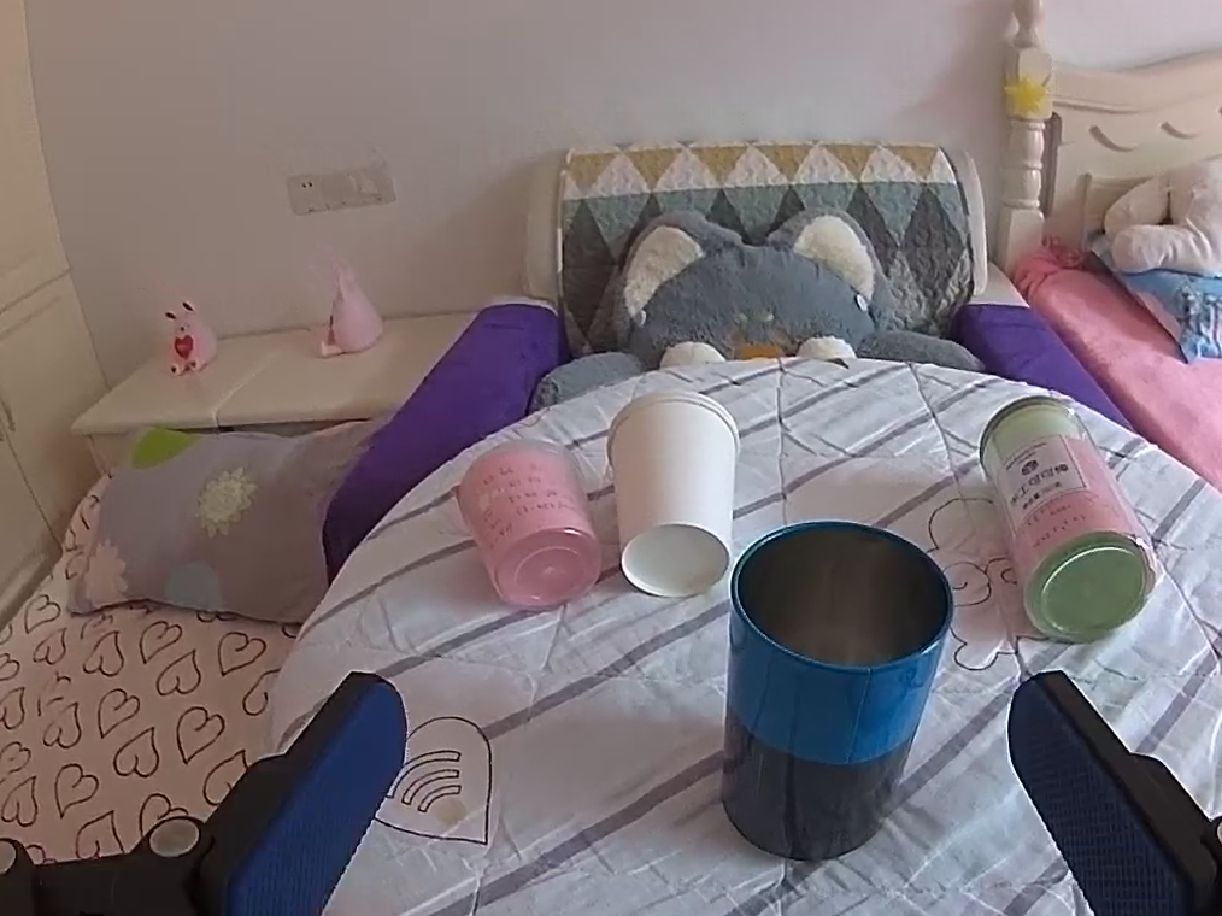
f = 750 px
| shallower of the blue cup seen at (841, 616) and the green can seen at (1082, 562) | The blue cup. |
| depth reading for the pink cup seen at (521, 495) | 35 centimeters. |
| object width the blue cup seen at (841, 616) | 6 centimeters. |
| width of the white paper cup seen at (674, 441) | 6 centimeters. |
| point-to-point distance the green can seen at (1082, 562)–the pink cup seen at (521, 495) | 26 centimeters. |
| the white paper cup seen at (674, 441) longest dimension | 11 centimeters. |
